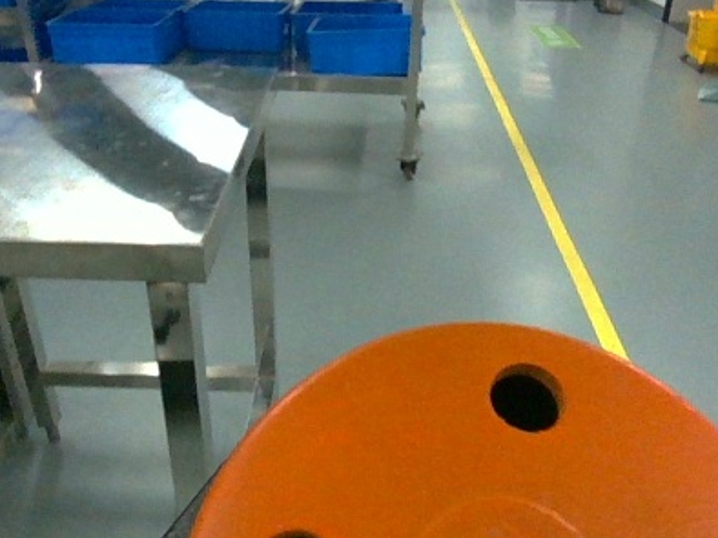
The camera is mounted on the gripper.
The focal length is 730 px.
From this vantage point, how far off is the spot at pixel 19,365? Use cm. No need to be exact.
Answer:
~144 cm.
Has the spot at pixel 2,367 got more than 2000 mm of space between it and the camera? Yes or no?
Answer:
No.
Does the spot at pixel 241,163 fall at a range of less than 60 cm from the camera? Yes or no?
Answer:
No.
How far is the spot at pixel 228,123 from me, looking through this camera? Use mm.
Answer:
~927 mm.
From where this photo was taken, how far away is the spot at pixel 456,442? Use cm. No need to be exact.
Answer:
~8 cm.
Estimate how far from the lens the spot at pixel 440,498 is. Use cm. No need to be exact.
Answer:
~7 cm.
